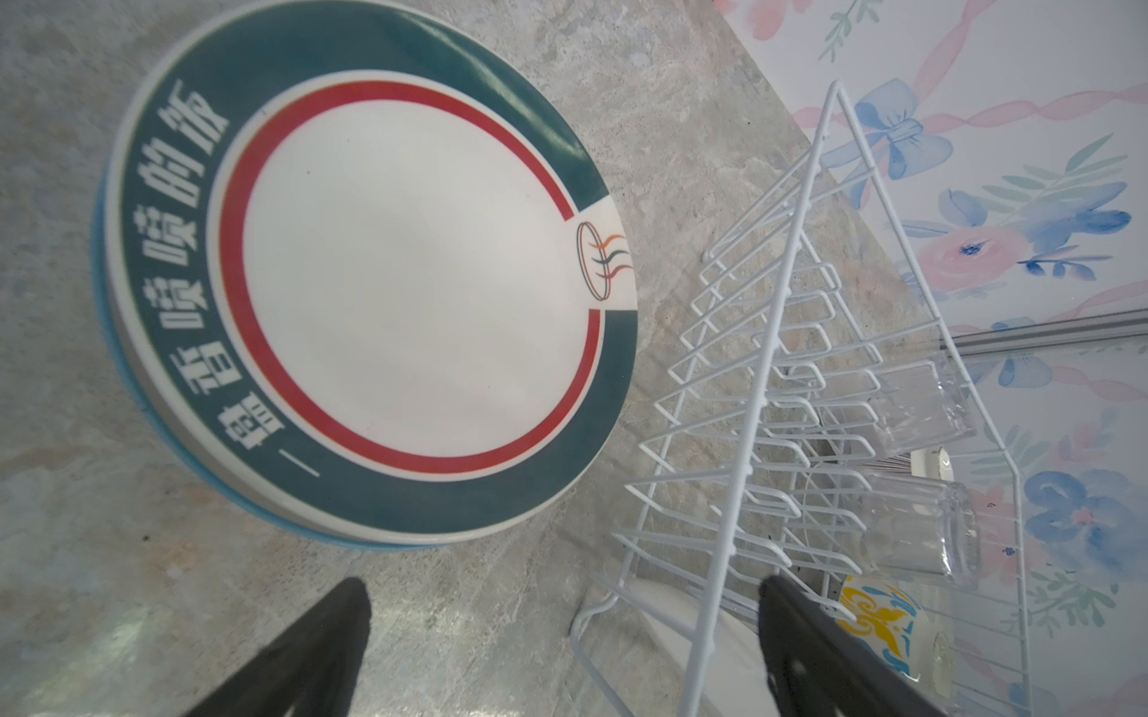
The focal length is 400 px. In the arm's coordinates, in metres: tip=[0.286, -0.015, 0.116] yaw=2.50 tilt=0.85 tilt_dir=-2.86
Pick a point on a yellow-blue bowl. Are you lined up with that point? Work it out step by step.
Yellow-blue bowl: at (882, 621)
Going straight down, the gripper lands at: (459, 545)
Error right in the image ≈ 0.350 m
Error up in the image ≈ -0.097 m
Image right, in the arm's axes = (cos(yaw), sin(yaw)) = (cos(2.50), sin(2.50)) = (-0.801, 0.598)
Image up, in the arm's axes = (-sin(yaw), cos(yaw)) = (-0.598, -0.801)
Move = error right × image right + error up × image up = 0.350 × (-0.801, 0.598) + (-0.097) × (-0.598, -0.801) = (-0.222, 0.287) m
Target = tip + move = (0.286, -0.015) + (-0.222, 0.287) = (0.064, 0.272) m
Length of the move = √((-0.222)² + 0.287²) = 0.363 m
Lined up (within 0.02 m)? 0.363 ≥ 0.02, so no
